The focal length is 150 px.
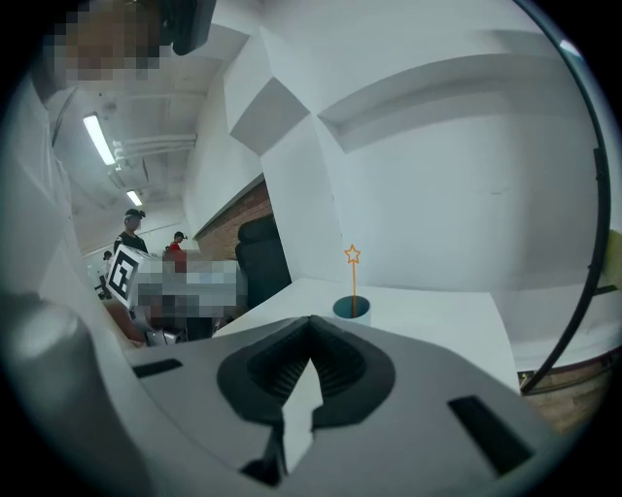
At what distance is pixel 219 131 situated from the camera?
113.9cm

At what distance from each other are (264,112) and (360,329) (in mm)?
772

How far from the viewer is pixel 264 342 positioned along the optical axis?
0.068 metres

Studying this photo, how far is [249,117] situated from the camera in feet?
1.677

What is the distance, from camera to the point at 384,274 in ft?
2.210

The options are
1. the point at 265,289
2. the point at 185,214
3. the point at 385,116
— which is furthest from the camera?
the point at 185,214

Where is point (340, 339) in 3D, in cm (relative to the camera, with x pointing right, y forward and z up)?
(1.6, 7.2, -5.2)

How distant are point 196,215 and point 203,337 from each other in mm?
3262

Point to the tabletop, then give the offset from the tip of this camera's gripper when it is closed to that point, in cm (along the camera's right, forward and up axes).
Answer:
[437,321], offset (32.8, 17.2, -13.9)

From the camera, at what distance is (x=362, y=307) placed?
300 millimetres

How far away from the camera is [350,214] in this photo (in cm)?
61.5

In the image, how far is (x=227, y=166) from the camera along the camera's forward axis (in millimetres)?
1147

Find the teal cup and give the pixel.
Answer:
(350, 308)

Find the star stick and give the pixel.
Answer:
(354, 284)

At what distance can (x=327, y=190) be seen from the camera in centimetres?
53.8

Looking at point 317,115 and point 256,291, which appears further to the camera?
point 256,291

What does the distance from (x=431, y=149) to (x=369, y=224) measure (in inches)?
15.79

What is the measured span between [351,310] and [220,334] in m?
0.455

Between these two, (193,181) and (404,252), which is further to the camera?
(193,181)

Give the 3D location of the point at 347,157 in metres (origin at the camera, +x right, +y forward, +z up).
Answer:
(0.170, 0.614, 0.412)
